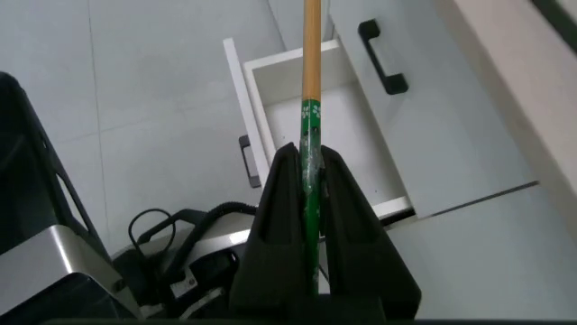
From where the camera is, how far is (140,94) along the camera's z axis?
1.04 metres

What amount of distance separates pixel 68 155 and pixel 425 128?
1156 millimetres

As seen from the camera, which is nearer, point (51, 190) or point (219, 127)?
point (51, 190)

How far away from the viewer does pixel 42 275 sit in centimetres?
24.3

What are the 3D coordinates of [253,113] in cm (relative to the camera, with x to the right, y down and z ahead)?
(-4.8, -7.4, 43.0)

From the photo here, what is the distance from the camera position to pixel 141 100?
40.83 inches

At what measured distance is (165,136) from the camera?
0.98 m

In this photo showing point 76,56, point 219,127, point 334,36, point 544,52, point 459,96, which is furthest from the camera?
point 76,56

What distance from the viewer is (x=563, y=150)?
157mm

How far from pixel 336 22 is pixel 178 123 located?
685mm

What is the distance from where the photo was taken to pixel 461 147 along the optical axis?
0.865ft

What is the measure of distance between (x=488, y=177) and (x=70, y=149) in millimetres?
1218

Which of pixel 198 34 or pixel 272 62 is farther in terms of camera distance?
pixel 198 34

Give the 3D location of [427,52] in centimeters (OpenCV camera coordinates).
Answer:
(13.2, -10.3, 27.0)

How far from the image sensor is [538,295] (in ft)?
0.73

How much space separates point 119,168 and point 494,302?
1.04 meters

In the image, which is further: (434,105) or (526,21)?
(434,105)

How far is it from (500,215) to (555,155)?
9.4cm

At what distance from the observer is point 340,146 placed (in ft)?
1.87

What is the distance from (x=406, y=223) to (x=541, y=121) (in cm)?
31.5

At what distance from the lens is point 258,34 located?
1.03 meters

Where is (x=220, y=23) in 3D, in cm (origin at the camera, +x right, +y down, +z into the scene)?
(-24.1, -51.4, 106.5)

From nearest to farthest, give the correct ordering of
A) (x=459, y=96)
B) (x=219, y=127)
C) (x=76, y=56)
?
(x=459, y=96) < (x=219, y=127) < (x=76, y=56)
